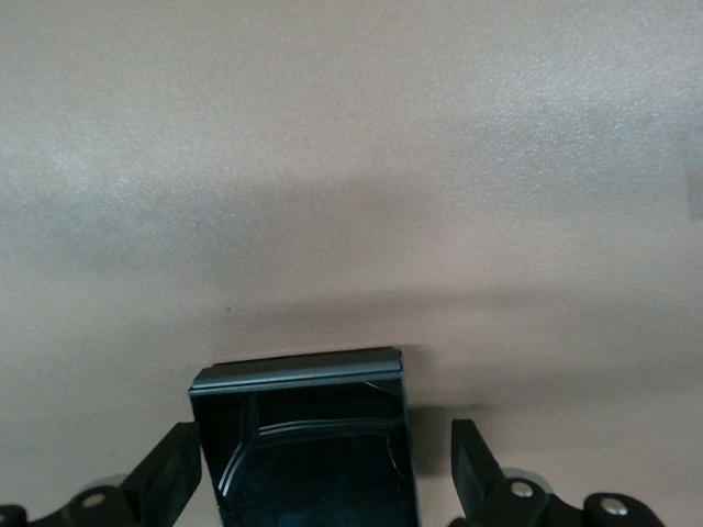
Could you estimate how far the black flip phone at pixel <309, 450> is from the camera? Reply in plain English.
Close to 13.9 cm.
how much left or right till im lined up with the black flip phone at pixel <309, 450>
Reply in plain English.
From here, 0.5 cm left.
